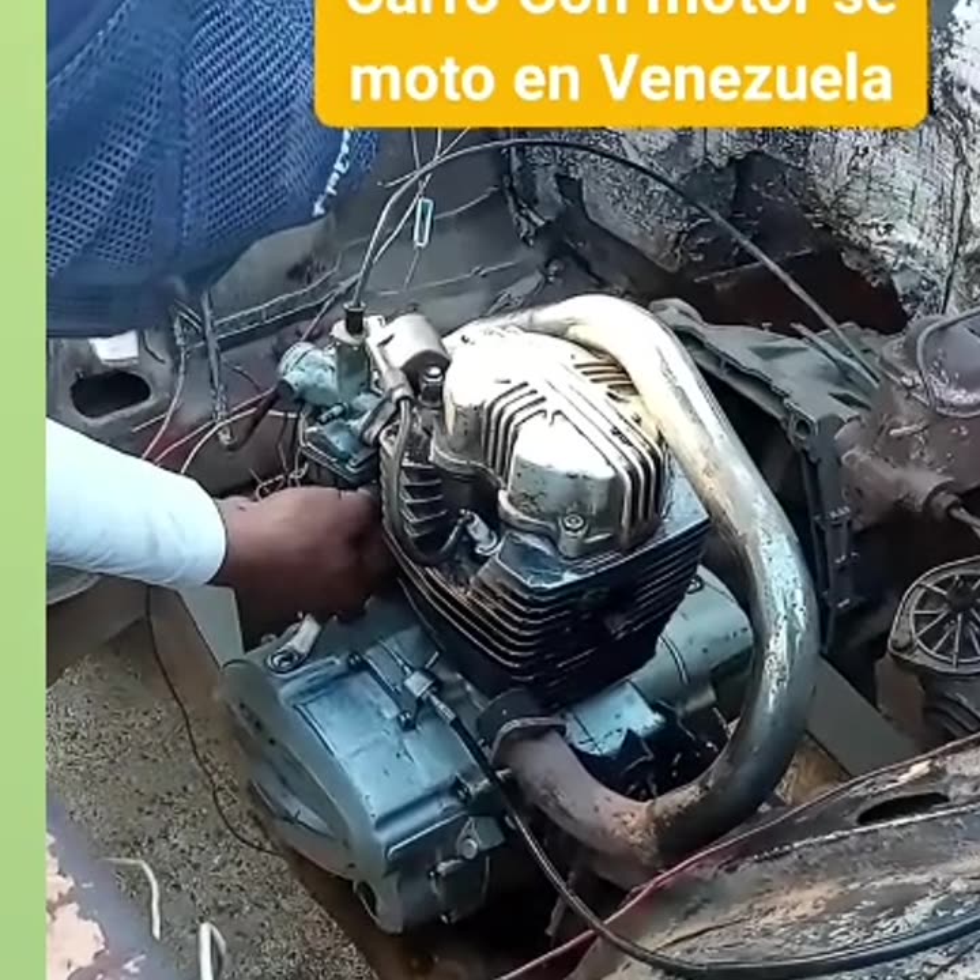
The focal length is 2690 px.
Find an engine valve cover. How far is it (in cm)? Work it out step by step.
Position in the image: (554, 438)
Opposite edges: (449, 340), (654, 532)
Apparent span = sqrt((654 - 449)^2 + (532 - 340)^2) = 281 px
Physical span: about 18.0 cm
Depth = focal length * physical span / apparent span = 2690 * 18.0 / 281 = 172.3 cm
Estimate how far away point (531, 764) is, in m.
1.823
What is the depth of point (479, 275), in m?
1.818
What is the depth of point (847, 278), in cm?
189.1
